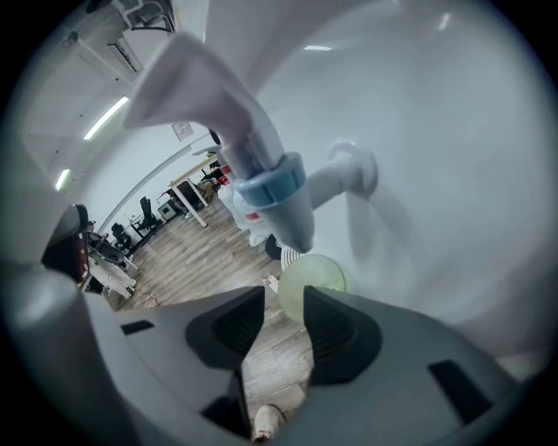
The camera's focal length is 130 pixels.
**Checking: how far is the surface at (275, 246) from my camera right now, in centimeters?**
103.7 cm

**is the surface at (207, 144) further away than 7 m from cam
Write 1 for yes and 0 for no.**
0

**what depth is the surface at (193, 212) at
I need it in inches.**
64.5 in

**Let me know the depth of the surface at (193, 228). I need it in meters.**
2.003 m

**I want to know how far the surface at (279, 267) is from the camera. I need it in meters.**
0.919 m

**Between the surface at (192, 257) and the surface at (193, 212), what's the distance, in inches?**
24.9 in

